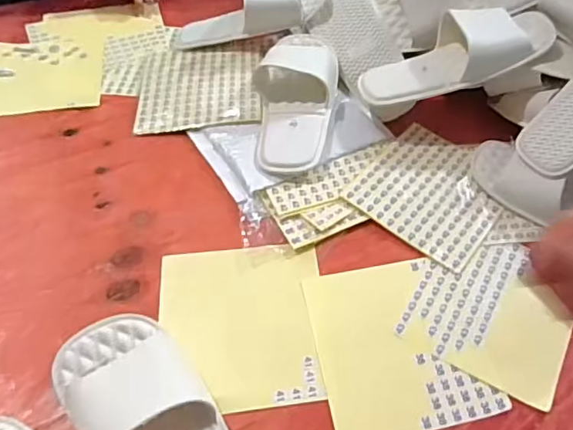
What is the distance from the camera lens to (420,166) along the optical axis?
2.165ft

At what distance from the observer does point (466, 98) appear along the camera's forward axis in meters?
0.730

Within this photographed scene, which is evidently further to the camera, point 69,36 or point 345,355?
point 69,36

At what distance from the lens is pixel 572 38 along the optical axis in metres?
0.671

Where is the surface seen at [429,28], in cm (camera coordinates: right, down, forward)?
(19.2, -25.0, 70.7)

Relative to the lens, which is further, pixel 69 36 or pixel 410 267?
pixel 69 36

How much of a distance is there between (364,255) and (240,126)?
23.5cm

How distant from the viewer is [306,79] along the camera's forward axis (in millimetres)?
685

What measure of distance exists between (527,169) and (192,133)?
0.404 meters

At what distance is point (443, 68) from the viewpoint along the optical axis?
0.666 meters

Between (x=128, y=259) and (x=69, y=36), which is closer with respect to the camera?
(x=128, y=259)

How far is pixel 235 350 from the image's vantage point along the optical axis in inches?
20.75

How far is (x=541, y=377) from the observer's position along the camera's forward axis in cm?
50.3

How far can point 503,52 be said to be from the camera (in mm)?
624

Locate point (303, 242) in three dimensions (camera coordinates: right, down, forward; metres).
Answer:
(0.020, 0.028, 0.592)

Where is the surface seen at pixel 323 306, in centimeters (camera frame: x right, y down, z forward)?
(3.8, 9.0, 55.1)

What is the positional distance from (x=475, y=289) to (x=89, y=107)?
528 mm

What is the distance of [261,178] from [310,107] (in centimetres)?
11.7

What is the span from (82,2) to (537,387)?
34.16 inches

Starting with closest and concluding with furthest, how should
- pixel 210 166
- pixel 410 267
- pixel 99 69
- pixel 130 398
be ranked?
pixel 130 398
pixel 410 267
pixel 210 166
pixel 99 69

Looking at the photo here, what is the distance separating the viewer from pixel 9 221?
0.624m

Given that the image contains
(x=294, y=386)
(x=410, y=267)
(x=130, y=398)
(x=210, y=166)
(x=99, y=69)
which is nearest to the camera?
(x=130, y=398)

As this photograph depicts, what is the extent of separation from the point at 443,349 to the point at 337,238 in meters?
0.159
